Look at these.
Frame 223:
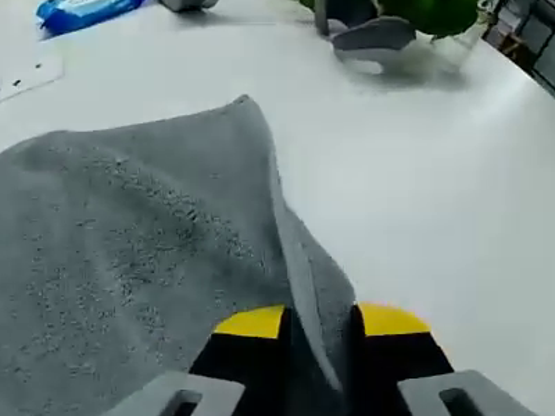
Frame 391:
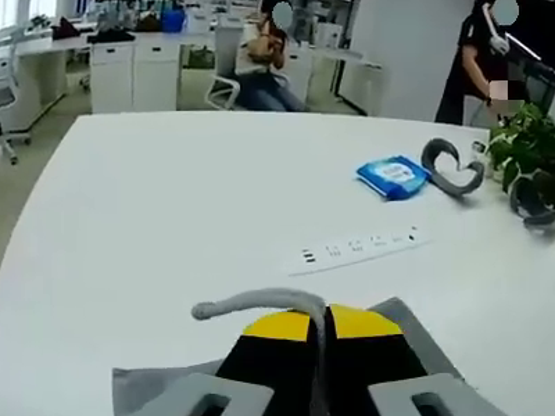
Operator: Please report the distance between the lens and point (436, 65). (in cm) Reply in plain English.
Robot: From the lens, point (436, 65) is about 259 cm away.
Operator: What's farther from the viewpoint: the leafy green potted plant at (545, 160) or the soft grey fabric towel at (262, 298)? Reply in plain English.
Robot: Ranking the leafy green potted plant at (545, 160) and the soft grey fabric towel at (262, 298) by depth, the farther comes out as the leafy green potted plant.
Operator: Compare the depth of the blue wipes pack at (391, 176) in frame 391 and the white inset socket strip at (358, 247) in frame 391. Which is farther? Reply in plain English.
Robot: Looking at the blue wipes pack at (391, 176) in frame 391 and the white inset socket strip at (358, 247) in frame 391, the one further back is the blue wipes pack.
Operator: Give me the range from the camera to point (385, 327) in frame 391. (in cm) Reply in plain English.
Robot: Looking through the camera, point (385, 327) in frame 391 is about 9 cm away.
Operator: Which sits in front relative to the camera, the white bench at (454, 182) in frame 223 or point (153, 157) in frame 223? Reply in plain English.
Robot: Between point (153, 157) in frame 223 and the white bench at (454, 182) in frame 223, the nearer to the camera turns out to be point (153, 157) in frame 223.
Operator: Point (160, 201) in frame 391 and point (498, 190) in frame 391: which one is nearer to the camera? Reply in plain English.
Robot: In the comparison between point (160, 201) in frame 391 and point (498, 190) in frame 391, the closer to the camera is point (160, 201) in frame 391.
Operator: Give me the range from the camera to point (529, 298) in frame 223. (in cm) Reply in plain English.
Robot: Point (529, 298) in frame 223 is at a depth of 18 cm.
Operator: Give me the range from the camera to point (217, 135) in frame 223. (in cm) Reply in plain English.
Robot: The image puts point (217, 135) in frame 223 at a depth of 20 cm.
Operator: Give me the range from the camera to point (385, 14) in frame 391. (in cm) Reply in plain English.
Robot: Point (385, 14) in frame 391 lies at roughly 283 cm from the camera.
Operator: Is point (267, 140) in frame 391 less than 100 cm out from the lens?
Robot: yes
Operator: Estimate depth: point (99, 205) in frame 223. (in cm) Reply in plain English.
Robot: The range from the camera to point (99, 205) in frame 223 is 15 cm.
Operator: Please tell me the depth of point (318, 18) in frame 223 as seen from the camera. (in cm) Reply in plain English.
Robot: The z-distance from the camera to point (318, 18) in frame 223 is 37 cm.
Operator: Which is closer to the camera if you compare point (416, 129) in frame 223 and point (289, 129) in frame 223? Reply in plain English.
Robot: Of point (416, 129) in frame 223 and point (289, 129) in frame 223, nearest the camera position is point (289, 129) in frame 223.
